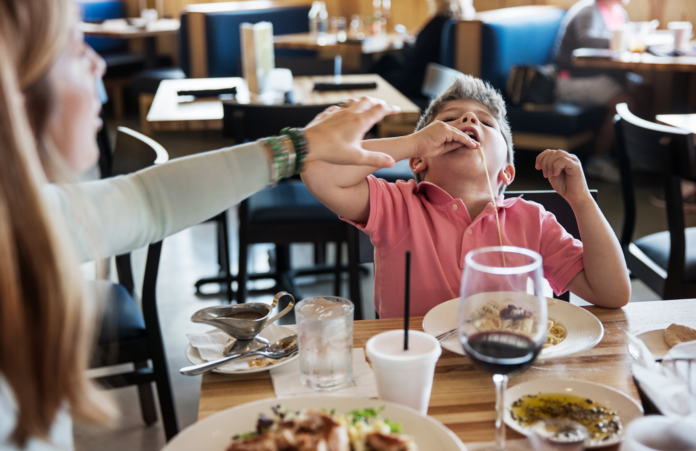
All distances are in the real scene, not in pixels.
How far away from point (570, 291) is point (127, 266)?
1.49 meters

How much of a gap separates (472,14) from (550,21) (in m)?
0.76

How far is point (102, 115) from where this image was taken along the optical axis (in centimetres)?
377

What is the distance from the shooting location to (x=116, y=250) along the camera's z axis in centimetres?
84

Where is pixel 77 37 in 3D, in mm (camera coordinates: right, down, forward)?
(-306, -212, 693)

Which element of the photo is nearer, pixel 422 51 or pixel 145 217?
pixel 145 217

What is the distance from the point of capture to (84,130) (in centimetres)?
72

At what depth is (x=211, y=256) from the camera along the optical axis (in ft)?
12.0

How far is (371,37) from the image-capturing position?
6.23 meters

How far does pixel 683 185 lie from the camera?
168 inches

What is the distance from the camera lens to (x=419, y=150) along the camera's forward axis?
4.24 feet

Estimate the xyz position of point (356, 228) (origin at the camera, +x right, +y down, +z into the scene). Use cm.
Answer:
(3, 1, 172)

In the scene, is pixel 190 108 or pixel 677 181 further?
pixel 190 108

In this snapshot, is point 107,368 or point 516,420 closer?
point 516,420

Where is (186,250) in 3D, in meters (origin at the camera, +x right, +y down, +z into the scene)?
(-0.98, 0.15, 3.73)

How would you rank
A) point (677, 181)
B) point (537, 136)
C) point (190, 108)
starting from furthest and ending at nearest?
point (537, 136) → point (190, 108) → point (677, 181)

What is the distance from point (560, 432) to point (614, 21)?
5380 millimetres

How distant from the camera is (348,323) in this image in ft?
2.95

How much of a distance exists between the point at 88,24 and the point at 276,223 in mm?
5763

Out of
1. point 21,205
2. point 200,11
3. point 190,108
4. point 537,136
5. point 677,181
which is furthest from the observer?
point 200,11

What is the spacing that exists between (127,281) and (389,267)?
1.21 metres

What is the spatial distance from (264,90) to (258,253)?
1072 mm

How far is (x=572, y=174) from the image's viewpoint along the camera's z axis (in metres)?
1.26
